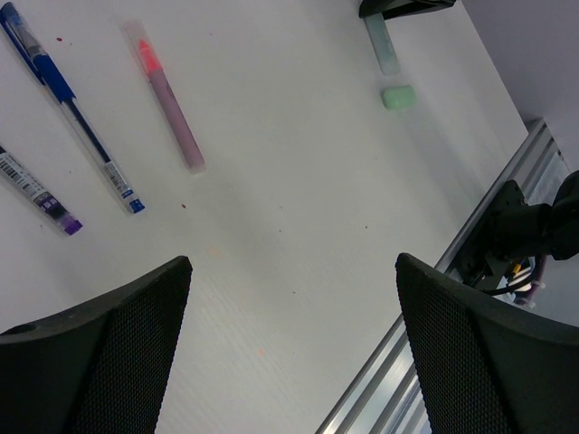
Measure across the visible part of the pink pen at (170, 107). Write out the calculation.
Real size ≈ 12.3 cm
Endpoints: (130, 21), (200, 171)
Apparent size = √((200 - 130)² + (171 - 21)²) = 166 px
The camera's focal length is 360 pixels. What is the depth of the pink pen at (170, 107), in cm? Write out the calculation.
Depth = focal length · real size / apparent size = 360 · 12.3 / 166 = 26.7 cm
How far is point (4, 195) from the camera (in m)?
0.204
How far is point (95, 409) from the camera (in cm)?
8.0
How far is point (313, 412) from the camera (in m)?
0.284
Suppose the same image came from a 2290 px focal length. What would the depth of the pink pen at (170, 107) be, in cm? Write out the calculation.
Depth = focal length · real size / apparent size = 2290 · 12.3 / 166 = 169.7 cm
